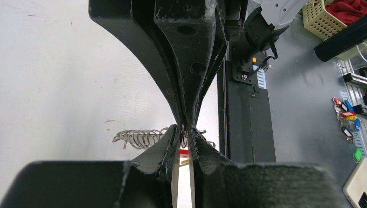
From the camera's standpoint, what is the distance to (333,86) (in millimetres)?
671

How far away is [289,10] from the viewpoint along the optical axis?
36.5 cm

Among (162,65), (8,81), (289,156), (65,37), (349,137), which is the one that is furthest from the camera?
(349,137)

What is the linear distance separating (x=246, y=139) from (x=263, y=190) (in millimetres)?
446

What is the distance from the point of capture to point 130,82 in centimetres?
39.4

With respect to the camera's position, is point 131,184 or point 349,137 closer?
point 131,184

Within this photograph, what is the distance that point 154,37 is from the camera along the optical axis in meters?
0.094

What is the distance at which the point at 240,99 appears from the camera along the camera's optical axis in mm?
486

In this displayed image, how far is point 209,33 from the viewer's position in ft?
0.258

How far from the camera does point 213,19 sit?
0.072 meters

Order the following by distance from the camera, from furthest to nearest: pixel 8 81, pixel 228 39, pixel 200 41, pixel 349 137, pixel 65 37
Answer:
pixel 349 137 → pixel 65 37 → pixel 8 81 → pixel 228 39 → pixel 200 41

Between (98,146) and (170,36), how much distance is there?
1.001 feet

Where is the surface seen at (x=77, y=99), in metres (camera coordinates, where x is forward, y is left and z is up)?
(0.346, 0.200, 0.011)

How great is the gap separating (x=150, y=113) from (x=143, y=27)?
31.1 centimetres

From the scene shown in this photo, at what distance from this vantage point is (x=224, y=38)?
0.133m

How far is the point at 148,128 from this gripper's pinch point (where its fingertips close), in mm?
238

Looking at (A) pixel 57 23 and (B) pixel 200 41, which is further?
(A) pixel 57 23

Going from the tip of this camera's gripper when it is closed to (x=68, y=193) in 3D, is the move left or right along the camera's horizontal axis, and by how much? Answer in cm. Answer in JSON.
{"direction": "left", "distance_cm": 1.8}

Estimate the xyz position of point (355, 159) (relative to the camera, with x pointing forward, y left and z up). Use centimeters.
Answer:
(57.3, -52.2, -16.7)

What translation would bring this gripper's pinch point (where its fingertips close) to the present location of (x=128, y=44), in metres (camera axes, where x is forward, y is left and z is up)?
(-0.047, 0.030, 0.051)

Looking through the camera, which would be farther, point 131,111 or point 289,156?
point 289,156

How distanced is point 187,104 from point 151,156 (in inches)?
2.57

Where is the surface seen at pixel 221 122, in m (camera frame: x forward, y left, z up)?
(0.448, -0.085, -0.040)

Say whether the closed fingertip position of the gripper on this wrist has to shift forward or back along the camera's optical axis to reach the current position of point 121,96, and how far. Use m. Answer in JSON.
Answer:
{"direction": "forward", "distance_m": 0.228}

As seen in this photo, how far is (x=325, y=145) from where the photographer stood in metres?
0.546

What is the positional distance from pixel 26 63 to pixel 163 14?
386mm

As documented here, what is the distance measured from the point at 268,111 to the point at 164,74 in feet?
1.490
